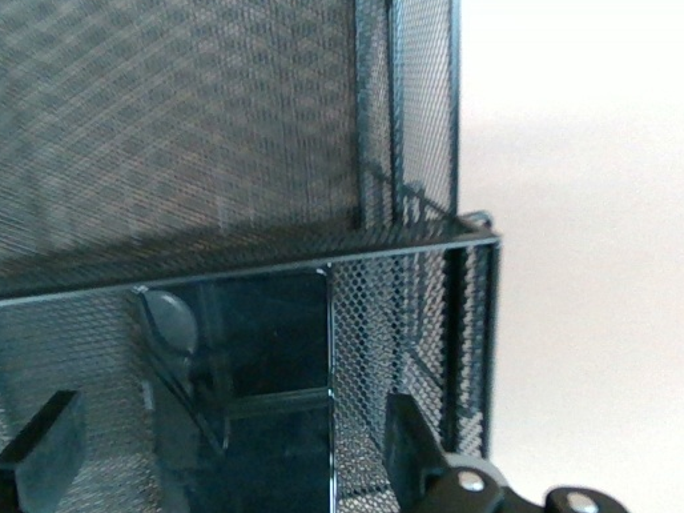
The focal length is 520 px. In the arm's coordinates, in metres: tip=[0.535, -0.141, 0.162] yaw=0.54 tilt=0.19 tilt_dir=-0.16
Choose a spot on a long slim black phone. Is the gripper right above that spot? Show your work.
Long slim black phone: at (244, 392)
Where the gripper would land: (232, 364)
Offset right in the image ~ 0.004 m
Offset up in the image ~ -0.012 m
Image right, in the arm's axes = (cos(yaw), sin(yaw)) = (cos(0.54), sin(0.54)) = (0.858, 0.514)
Image up, in the arm's axes = (-sin(yaw), cos(yaw)) = (-0.514, 0.858)
Move = offset right * image right + offset up * image up = 0.004 * (0.858, 0.514) + (-0.012) * (-0.514, 0.858) = (0.010, -0.008) m
Target = tip + move = (0.535, -0.141) + (0.010, -0.008) = (0.545, -0.149) m
Distance to move = sqrt(0.010**2 + (-0.008)**2) = 0.013 m
Lined up (within 0.02 m)? 0.013 < 0.02, so yes
